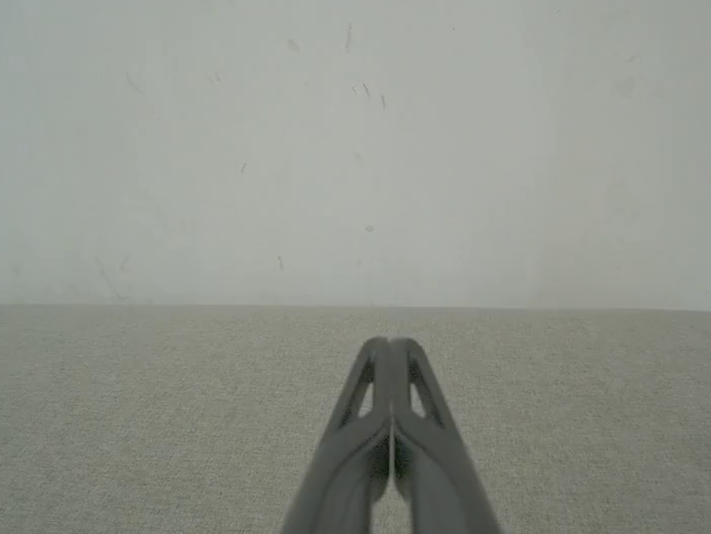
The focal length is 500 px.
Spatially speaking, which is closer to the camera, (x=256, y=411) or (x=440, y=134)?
(x=256, y=411)

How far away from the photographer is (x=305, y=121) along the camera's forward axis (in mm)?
613

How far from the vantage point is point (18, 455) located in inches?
12.36

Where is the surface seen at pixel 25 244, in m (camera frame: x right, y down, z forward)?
(-0.470, -0.030, 0.754)

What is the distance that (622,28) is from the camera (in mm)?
515

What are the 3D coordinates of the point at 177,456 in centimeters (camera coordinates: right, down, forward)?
(-10.9, 11.5, 30.1)

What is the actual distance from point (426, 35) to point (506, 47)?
85 mm

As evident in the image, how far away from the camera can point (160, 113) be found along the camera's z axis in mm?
645

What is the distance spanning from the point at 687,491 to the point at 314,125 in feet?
1.701

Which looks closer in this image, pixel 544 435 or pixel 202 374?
pixel 544 435

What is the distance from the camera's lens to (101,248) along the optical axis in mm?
731

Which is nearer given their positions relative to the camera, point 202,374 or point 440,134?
point 202,374

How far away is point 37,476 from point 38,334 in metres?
0.246

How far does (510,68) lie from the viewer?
1.802ft

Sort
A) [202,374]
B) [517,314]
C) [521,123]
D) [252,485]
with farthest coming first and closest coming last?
[521,123], [517,314], [202,374], [252,485]

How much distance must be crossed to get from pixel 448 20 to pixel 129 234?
488 mm

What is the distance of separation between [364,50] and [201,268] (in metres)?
0.353

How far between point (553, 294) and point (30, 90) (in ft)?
2.300

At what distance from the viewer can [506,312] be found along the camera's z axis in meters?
0.476

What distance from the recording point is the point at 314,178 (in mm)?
635

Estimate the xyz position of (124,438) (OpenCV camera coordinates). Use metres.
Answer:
(-0.148, 0.110, 0.321)

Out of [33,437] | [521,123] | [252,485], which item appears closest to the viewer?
[252,485]

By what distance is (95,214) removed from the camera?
28.14 inches
